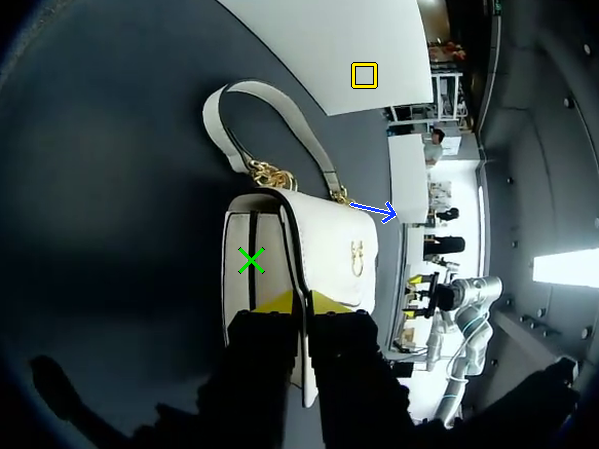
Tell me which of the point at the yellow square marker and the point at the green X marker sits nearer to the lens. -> The point at the green X marker
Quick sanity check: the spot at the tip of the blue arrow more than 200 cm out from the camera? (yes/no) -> No
